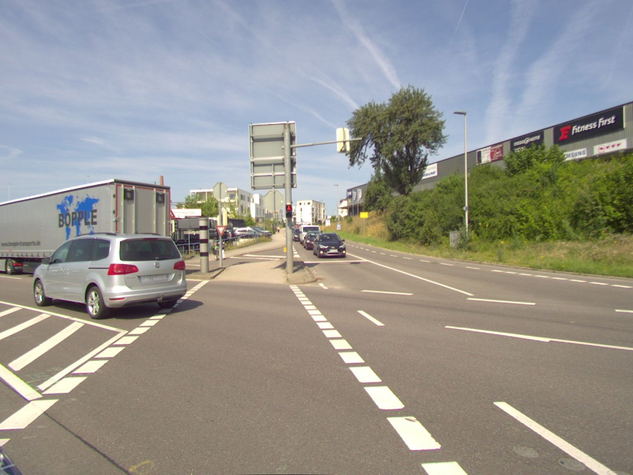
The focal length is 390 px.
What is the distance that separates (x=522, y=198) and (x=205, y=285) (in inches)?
902

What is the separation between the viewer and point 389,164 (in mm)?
45370

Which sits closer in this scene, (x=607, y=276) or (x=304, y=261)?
(x=607, y=276)

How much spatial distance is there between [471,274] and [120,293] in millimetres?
13257

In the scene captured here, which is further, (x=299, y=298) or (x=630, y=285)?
(x=630, y=285)

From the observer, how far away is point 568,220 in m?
22.1

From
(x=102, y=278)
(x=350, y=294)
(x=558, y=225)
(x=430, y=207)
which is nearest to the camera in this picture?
(x=102, y=278)

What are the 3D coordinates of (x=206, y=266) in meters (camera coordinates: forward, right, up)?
(8.19, -2.33, -0.59)

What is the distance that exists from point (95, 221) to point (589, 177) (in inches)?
1106

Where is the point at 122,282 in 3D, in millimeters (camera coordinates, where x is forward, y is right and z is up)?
(6987, -3561, -807)

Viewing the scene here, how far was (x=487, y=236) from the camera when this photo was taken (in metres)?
24.9

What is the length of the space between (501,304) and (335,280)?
6613mm

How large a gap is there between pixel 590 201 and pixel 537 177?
5.33 meters

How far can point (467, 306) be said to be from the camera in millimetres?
9318

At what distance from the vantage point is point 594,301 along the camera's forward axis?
9966mm

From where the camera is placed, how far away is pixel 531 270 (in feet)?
57.2

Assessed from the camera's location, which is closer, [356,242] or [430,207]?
[430,207]

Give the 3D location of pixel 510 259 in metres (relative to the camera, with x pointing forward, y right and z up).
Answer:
(20.93, 9.86, -1.09)

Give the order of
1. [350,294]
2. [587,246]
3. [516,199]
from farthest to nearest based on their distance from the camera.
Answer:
[516,199] → [587,246] → [350,294]

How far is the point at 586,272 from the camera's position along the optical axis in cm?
1544

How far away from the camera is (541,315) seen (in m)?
8.02

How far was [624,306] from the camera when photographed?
9.32m

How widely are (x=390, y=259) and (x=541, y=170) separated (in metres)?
11.5
